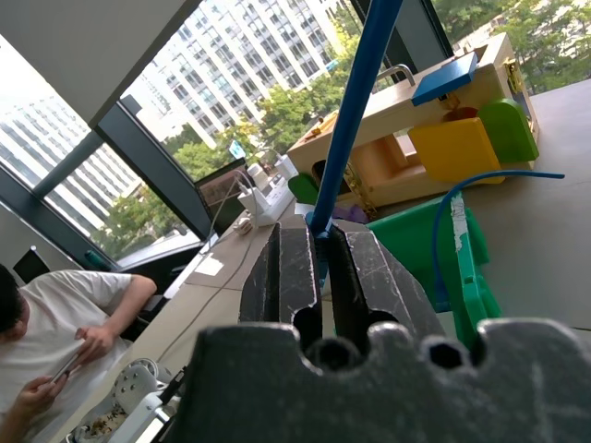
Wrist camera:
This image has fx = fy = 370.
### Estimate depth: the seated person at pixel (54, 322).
1003 millimetres.

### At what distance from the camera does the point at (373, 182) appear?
566 millimetres.

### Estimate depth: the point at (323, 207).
96 millimetres.

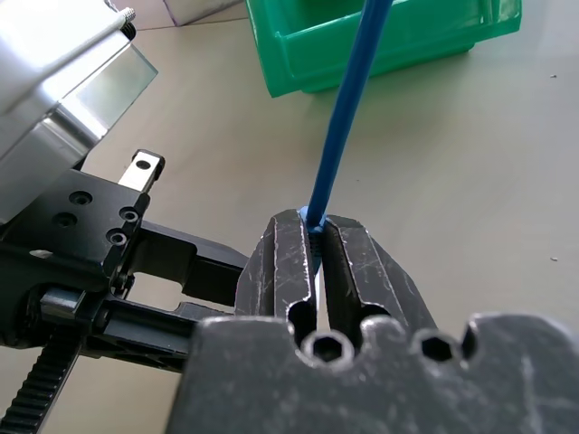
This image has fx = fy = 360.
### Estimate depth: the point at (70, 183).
108 millimetres.

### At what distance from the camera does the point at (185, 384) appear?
41 millimetres.

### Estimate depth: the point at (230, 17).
322 millimetres.

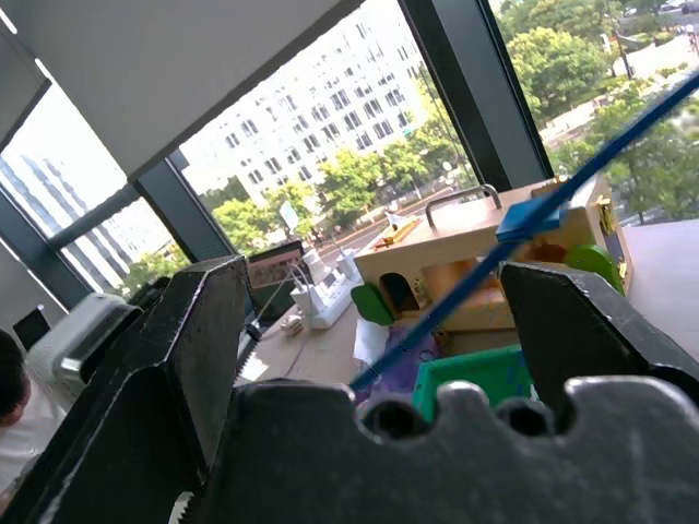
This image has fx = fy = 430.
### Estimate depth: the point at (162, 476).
64 millimetres.

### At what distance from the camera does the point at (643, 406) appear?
48 millimetres.

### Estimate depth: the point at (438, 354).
558 millimetres.

